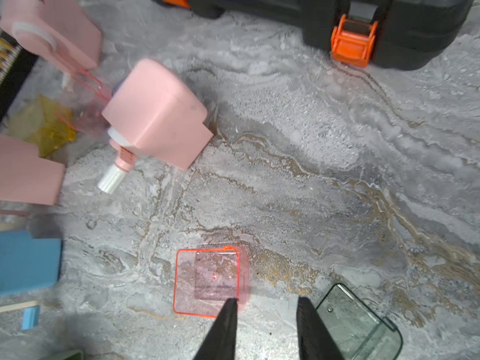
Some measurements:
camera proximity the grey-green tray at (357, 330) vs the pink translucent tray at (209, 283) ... The grey-green tray
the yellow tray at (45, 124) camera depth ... 10in
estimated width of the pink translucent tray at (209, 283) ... 3in
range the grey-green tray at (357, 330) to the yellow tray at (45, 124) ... 16in
